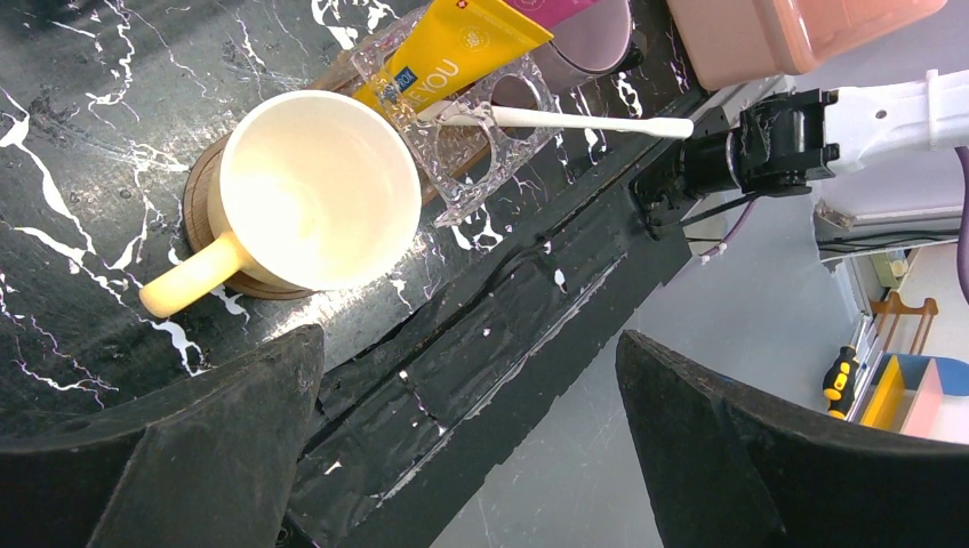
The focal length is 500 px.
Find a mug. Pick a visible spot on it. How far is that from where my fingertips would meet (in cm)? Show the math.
Where the fingertips would meet: at (467, 337), depth ≈ 14.9 cm
Mug: at (314, 185), depth ≈ 20.6 cm
Forward = object depth - fingertip depth = 20.6 - 14.9 = 5.7 cm
Right of the fingertips ≈ -6.5 cm
Down from the fingertips ≈ -5.7 cm
Straight-line distance = sqrt(forward^2 + right^2 + down^2) = sqrt(5.7^2 + (-6.5)^2 + (-5.7)^2) = 10.4 cm
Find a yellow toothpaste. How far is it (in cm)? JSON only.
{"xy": [472, 34], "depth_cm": 20.1}
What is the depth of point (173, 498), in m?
0.076
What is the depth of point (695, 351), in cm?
55.5
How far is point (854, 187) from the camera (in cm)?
70.4
